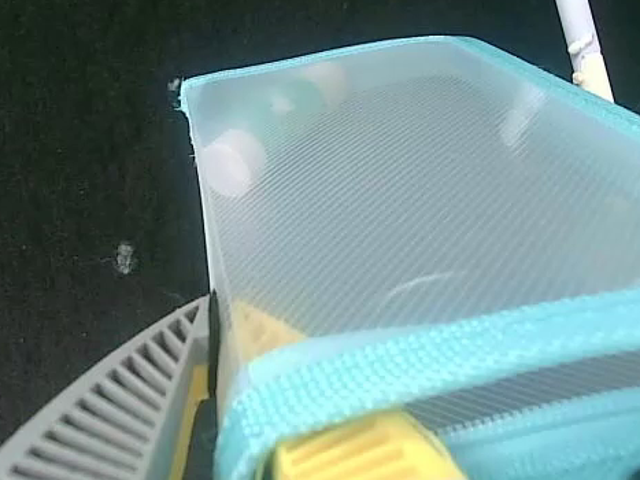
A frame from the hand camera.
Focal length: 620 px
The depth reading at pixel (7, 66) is 273 mm.
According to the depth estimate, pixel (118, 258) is 281 mm from the camera.
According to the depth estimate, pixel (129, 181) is 279 mm from the camera.
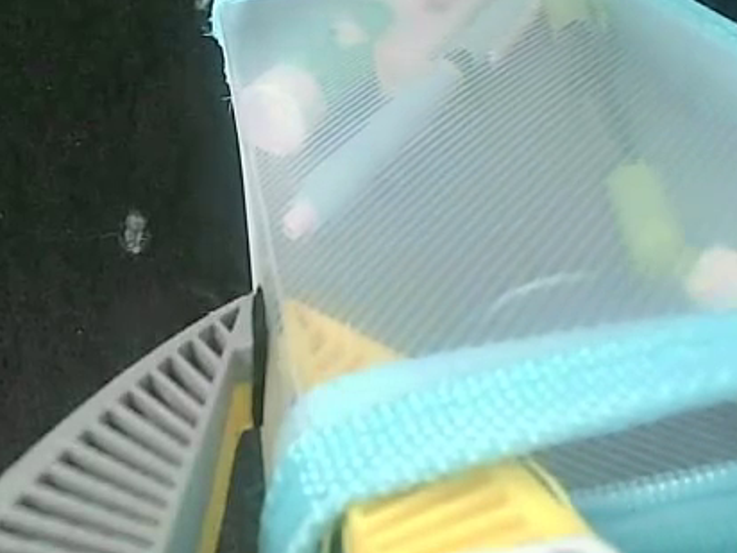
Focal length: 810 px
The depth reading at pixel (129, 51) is 274 mm.
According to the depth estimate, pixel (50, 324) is 286 mm from the camera.
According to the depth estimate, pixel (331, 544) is 84 mm from the camera.
